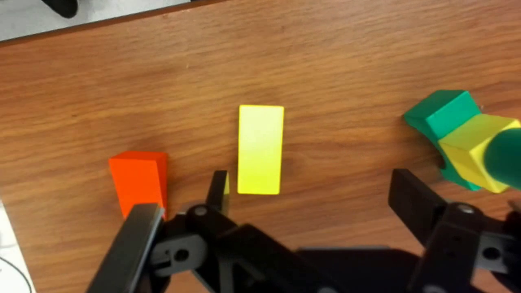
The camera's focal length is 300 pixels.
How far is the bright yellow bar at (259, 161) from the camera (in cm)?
19.9
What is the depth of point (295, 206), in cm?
21.8
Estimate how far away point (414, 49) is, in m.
0.196
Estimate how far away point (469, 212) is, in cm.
11.6
